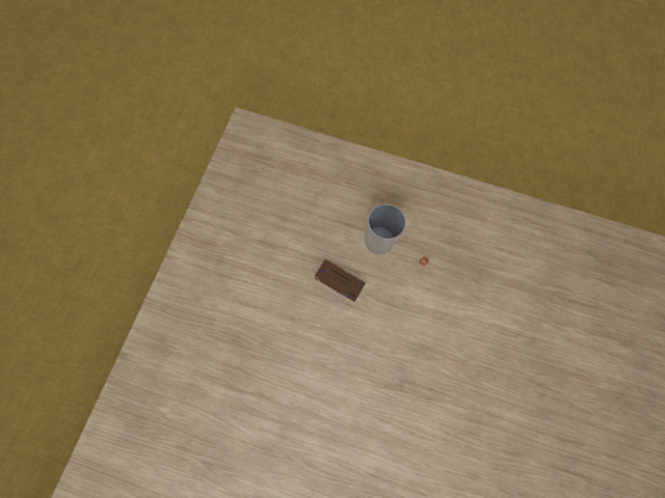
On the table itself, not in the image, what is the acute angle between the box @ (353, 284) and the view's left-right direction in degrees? 31
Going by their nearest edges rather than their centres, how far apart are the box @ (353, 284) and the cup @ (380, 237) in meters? 0.07
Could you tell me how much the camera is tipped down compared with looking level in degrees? 72
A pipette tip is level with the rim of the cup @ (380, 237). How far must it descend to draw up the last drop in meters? 0.10
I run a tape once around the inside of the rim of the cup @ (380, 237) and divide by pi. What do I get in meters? 0.07
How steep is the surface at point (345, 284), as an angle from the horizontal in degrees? 1
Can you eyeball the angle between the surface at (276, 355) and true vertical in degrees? 90
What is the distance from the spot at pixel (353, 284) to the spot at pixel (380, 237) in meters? 0.12
